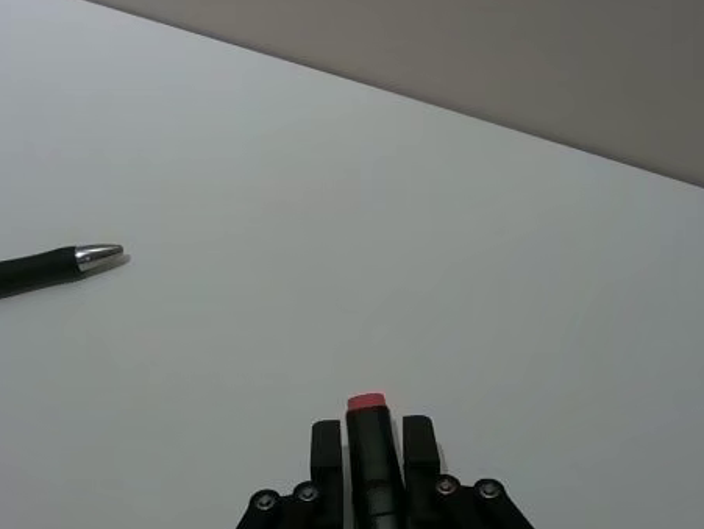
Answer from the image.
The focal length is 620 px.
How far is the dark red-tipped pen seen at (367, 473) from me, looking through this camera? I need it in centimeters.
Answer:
Approximately 15.0 cm.
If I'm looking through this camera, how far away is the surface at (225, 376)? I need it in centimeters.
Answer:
Somewhere near 21.0 cm.
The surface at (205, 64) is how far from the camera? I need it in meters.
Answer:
About 0.327 m.
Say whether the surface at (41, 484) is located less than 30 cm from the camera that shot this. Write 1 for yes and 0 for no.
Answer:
1
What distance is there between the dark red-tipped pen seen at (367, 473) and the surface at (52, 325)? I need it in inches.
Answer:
Around 5.5 in, point to point.
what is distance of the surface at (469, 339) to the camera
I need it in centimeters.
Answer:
About 21.3 cm.
